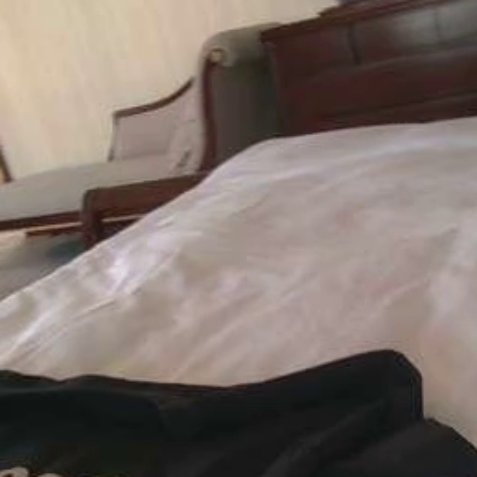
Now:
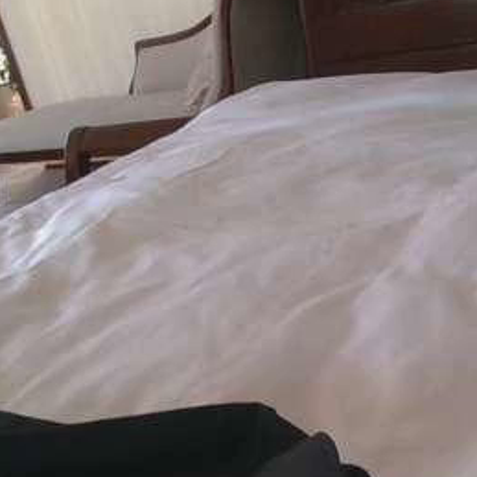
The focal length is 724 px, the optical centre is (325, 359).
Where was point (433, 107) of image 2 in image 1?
[437, 150]
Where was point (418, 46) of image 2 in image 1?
[386, 104]
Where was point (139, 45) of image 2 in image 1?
[117, 114]
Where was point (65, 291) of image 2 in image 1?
[172, 306]
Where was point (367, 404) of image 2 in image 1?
[465, 353]
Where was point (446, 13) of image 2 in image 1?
[410, 73]
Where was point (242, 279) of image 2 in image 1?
[326, 284]
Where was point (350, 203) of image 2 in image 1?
[394, 226]
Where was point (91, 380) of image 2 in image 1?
[232, 361]
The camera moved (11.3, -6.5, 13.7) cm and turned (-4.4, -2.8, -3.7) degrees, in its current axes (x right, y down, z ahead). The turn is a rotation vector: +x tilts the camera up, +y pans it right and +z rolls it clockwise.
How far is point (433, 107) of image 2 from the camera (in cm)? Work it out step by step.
Match in image 1: (437, 150)
Lens distortion: small
Without the rotation = (437, 150) rotated by (4.4, 2.8, 3.7) degrees = (492, 95)
Shift in x = 492 − 433 = 59 px
Pixels from centre = 492 − 325 = 167 px
Depth = (focal length × move right − pixels from centre × move ahead) / shift = (724 × 11.3 − 167 × 13.7) / 59 = (8181.2 − 2287.9) / 59 = 5893.3 / 59 = 99.9 cm
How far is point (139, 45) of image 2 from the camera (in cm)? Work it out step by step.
Match in image 1: (117, 114)
Lens distortion: small
Without the rotation = (117, 114) rotated by (4.4, 2.8, 3.7) degrees = (167, 42)
Shift in x = 167 − 139 = 28 px
Pixels from centre = 167 − 325 = -158 px
Depth = (focal length × move right − pixels from centre × move ahead) / shift = (724 × 11.3 − (-158) × 13.7) / 28 = (8181.2 − (-2164.6)) / 28 = 10345.8 / 28 = 369.5 cm
